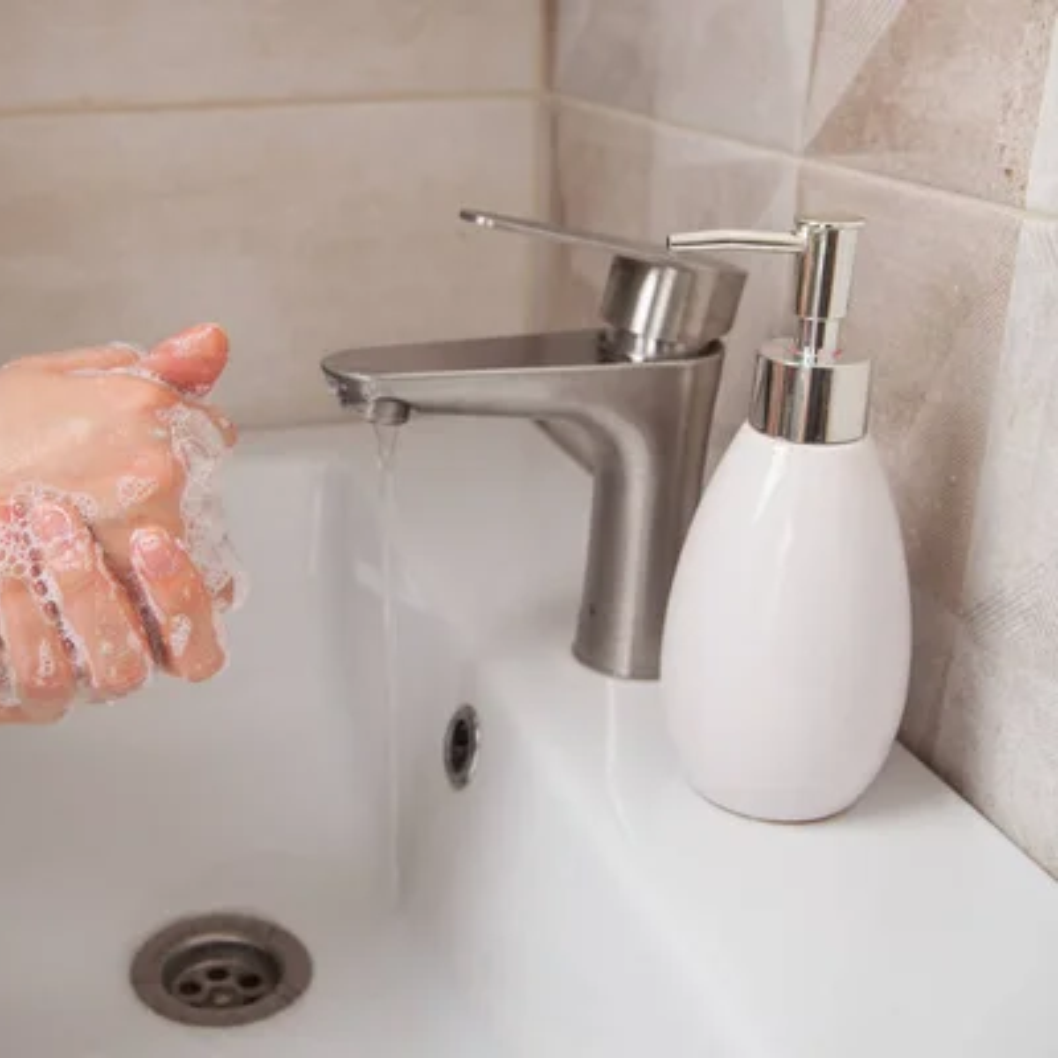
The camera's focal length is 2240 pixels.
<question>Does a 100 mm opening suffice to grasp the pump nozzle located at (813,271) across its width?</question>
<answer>yes</answer>
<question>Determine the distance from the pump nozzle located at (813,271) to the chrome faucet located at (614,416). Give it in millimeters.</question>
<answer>roughly 110 mm</answer>
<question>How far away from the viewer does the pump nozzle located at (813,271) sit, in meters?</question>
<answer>roughly 0.669 m</answer>
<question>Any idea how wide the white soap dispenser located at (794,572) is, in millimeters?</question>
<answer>roughly 69 mm</answer>
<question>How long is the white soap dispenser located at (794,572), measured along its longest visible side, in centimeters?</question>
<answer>roughly 18.2 cm</answer>
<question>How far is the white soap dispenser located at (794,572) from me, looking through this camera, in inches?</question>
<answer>roughly 26.5 in</answer>
